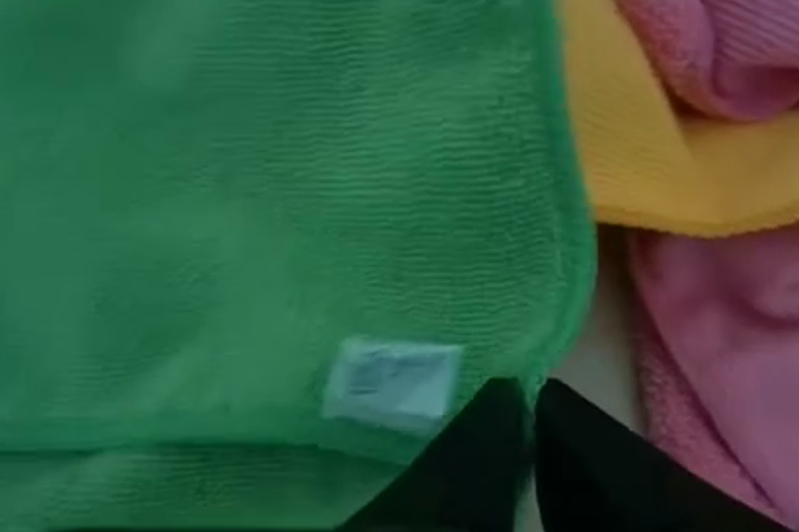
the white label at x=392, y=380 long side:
2.3 cm.
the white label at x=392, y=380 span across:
1.6 cm.
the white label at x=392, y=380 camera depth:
11.8 cm.
